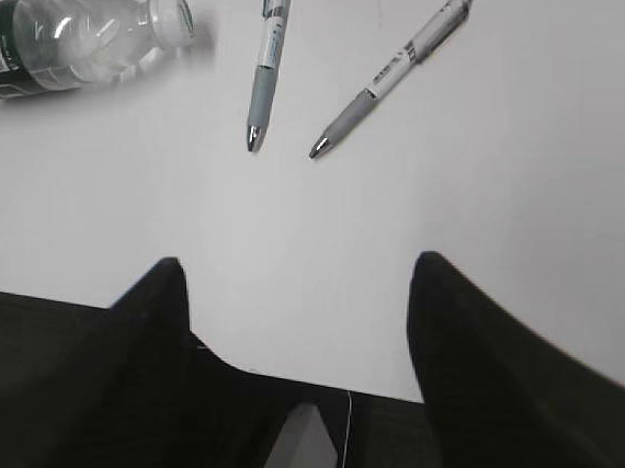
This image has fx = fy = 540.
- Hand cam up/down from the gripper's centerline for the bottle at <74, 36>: up
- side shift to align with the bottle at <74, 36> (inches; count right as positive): -5.1
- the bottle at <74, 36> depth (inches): 12.6
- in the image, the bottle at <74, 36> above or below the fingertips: above
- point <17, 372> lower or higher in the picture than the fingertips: lower
